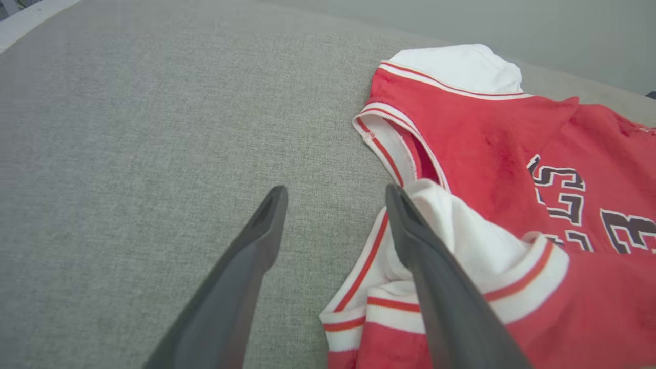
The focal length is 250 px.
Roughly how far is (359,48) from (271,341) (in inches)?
10.42

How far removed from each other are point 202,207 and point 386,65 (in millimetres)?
196

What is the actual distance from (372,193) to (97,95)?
215 mm

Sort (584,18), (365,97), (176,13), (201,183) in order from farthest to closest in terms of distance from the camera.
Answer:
(584,18), (176,13), (365,97), (201,183)

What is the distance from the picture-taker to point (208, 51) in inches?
8.69

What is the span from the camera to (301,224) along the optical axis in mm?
149

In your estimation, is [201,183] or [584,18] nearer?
[201,183]

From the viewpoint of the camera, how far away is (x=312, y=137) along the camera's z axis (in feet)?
0.602

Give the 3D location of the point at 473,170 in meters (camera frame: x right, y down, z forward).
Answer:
(0.110, -0.004, 0.185)

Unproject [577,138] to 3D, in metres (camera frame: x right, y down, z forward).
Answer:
(0.251, -0.037, 0.238)

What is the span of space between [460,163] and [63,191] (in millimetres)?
260

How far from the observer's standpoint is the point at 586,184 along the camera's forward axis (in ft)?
0.665

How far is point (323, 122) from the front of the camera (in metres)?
0.192

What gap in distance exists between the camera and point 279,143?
0.579 feet

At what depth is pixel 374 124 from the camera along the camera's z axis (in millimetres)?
189

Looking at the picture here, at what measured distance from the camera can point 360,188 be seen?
16.8 centimetres

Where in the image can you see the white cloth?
(477, 245)

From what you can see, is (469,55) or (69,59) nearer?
(69,59)
